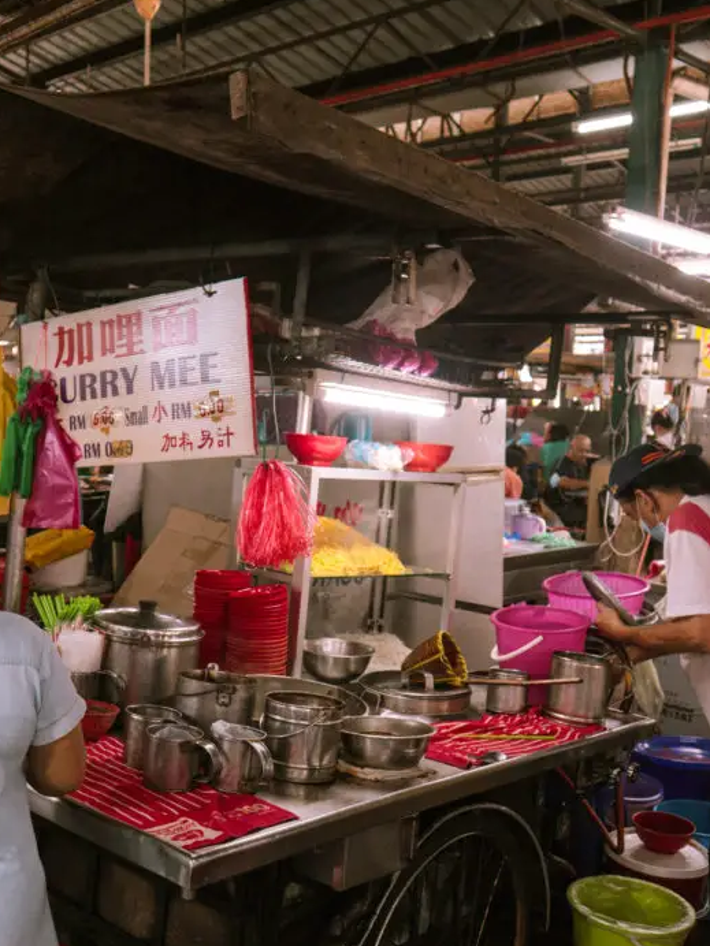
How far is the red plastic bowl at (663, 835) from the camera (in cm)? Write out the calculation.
Edge pixels: (634, 829), (694, 829)
True size ≈ 28.4 cm
Size in the image = 694 - 634 = 60 px
Focal length ≈ 960 px
Depth = focal length × true size / size in the image = 960 × 28.4 / 60 = 454.4 cm
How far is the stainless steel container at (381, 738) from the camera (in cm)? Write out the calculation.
Edge pixels: (340, 731), (434, 731)
True size ≈ 29.9 cm
Size in the image = 434 - 340 = 94 px
Depth = focal length × true size / size in the image = 960 × 29.9 / 94 = 305.4 cm
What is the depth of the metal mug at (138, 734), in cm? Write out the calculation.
Edge pixels: (141, 703), (141, 771)
True size ≈ 21.1 cm
Size in the image = 771 - 703 = 68 px
Depth = focal length × true size / size in the image = 960 × 21.1 / 68 = 297.9 cm
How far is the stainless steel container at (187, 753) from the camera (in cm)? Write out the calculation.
Edge pixels: (143, 758), (221, 758)
True size ≈ 23.2 cm
Size in the image = 221 - 143 = 78 px
Depth = focal length × true size / size in the image = 960 × 23.2 / 78 = 285.5 cm
